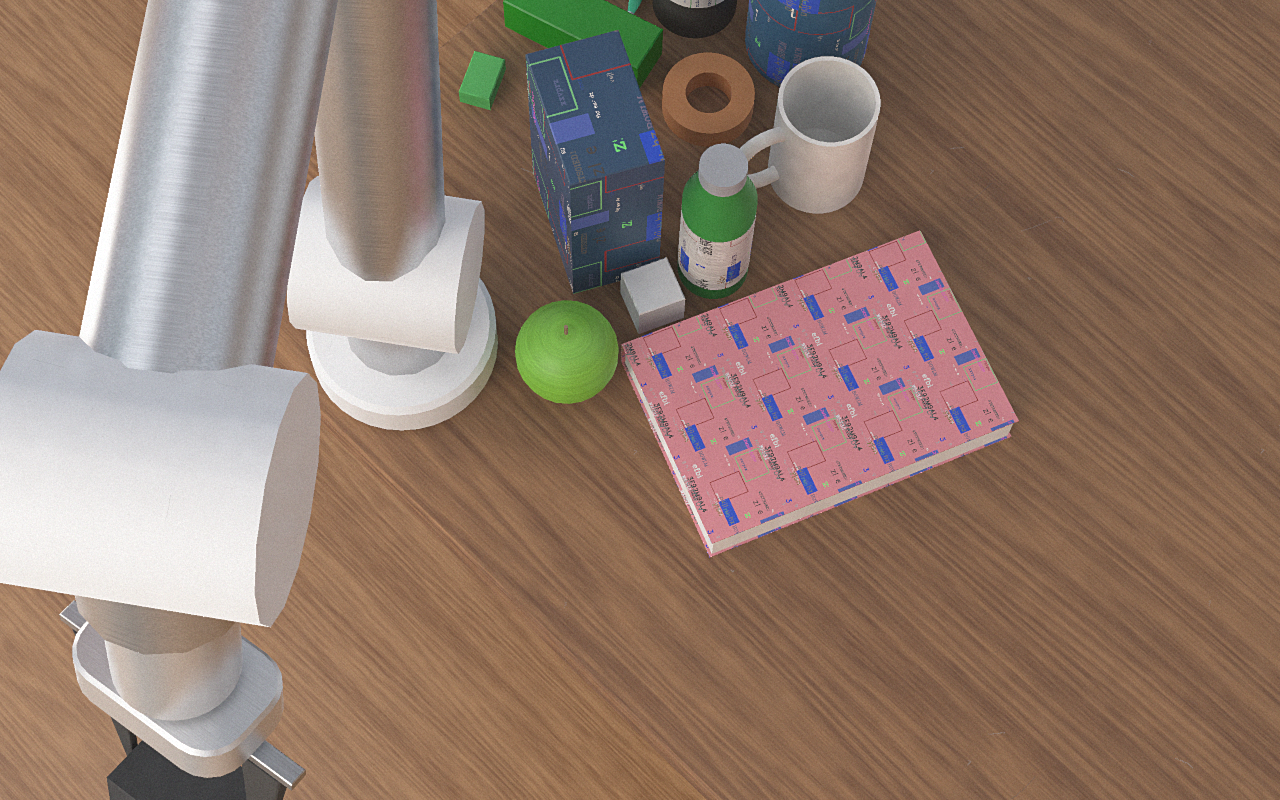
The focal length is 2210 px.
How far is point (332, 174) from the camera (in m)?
1.236
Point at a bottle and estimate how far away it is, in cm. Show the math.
Location: (717, 224)
Edges: (681, 218), (754, 224)
Apparent size = sqrt((754 - 681)^2 + (224 - 218)^2) = 73 px
Real size ≈ 4.6 cm
Distance = focal length * real size / apparent size = 2210 * 4.6 / 73 = 139.3 cm
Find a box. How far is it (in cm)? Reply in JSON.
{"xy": [595, 159], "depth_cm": 134.2}
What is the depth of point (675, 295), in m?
1.449
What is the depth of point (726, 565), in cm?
141.5
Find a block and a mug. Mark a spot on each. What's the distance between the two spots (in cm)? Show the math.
Block: at (482, 80), depth ≈ 152.5 cm
Mug: at (824, 115), depth ≈ 151.0 cm
Gap across the image ≈ 23.6 cm
Depth gap = 152.5 - 151.0 = 1.5 cm
Distance = sqrt(gap across the image^2 + depth gap^2) = sqrt(23.6^2 + 1.5^2) = 23.6 cm
